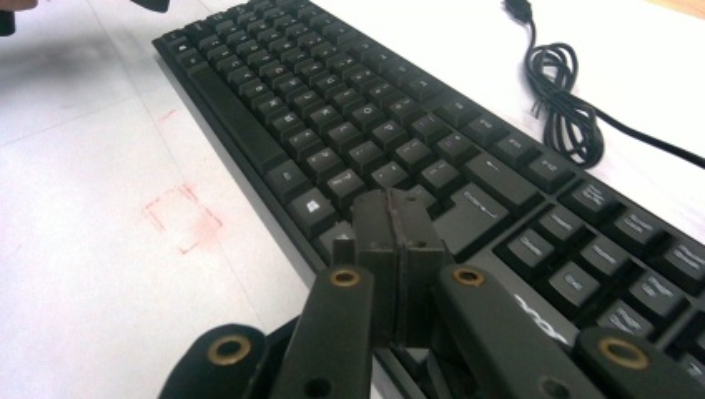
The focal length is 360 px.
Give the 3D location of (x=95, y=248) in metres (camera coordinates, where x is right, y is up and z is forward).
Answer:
(-0.129, -0.025, 0.181)

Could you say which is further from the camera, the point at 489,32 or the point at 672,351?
the point at 489,32

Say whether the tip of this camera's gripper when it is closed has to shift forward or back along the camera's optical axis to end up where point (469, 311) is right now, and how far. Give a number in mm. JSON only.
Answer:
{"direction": "back", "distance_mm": 50}

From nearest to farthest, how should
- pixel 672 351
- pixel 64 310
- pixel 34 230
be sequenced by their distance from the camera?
pixel 672 351 → pixel 64 310 → pixel 34 230

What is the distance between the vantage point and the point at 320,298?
66 mm

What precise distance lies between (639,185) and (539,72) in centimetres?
9.6

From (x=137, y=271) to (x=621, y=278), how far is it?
8.15 inches

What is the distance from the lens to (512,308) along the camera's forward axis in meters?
0.063

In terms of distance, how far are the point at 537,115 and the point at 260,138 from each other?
168 millimetres

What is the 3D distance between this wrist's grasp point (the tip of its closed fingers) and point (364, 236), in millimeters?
28

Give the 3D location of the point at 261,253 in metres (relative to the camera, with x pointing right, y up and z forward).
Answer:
(-0.043, -0.026, 0.173)

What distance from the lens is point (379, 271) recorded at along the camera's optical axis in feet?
0.263

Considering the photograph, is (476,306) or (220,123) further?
(220,123)

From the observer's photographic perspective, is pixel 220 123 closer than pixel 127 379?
No

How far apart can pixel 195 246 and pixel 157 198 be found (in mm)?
45

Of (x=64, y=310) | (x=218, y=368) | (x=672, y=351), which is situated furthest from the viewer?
(x=64, y=310)

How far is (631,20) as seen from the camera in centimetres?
29.0

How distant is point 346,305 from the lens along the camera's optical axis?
0.210 feet

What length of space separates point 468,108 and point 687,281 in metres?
0.118

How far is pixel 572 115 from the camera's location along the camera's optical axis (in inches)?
7.85

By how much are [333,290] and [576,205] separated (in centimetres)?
13.3

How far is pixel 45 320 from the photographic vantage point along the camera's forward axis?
15.8 centimetres

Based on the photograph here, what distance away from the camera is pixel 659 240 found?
0.143 m

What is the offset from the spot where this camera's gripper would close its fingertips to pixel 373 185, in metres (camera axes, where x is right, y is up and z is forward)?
(0.001, 0.013, 0.060)

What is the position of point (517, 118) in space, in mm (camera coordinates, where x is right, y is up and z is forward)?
(103, 50, 224)

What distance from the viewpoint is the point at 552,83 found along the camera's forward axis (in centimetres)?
22.5

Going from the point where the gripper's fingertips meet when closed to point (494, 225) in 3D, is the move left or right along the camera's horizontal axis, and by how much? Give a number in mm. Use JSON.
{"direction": "right", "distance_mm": 51}
